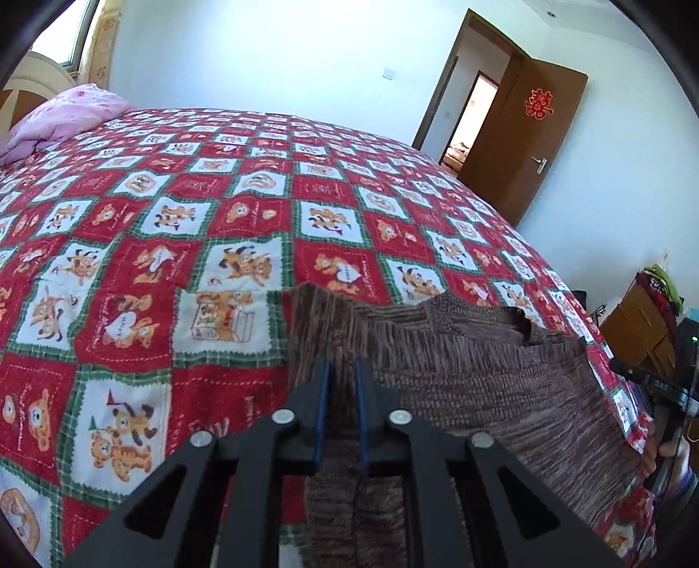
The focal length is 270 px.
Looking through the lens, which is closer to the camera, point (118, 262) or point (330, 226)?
point (118, 262)

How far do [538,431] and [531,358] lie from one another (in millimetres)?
102

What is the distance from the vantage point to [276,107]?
157.0cm

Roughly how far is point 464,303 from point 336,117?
2033 millimetres

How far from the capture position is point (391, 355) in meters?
0.185

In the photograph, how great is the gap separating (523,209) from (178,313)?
2.466m

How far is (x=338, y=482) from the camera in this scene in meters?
0.110

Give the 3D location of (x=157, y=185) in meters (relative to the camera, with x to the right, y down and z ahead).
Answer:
(-0.267, -0.164, 0.296)

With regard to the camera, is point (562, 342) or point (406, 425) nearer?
point (406, 425)

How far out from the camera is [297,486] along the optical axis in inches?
4.50

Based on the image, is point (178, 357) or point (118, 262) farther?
point (118, 262)

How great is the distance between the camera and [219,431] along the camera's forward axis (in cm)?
12.6

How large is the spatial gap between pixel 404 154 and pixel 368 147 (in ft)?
0.530

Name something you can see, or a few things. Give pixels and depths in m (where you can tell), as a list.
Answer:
- wooden cabinet [646,323]
- pink quilt [65,118]
- brown striped knit garment [480,376]: 0.196 m
- open brown door [524,140]: 1.663 m

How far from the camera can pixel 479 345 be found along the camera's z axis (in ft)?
0.731

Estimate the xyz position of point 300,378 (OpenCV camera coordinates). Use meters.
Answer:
(-0.025, 0.048, 0.153)

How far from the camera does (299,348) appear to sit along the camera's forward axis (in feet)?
0.538

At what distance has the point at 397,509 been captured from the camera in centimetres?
10.2
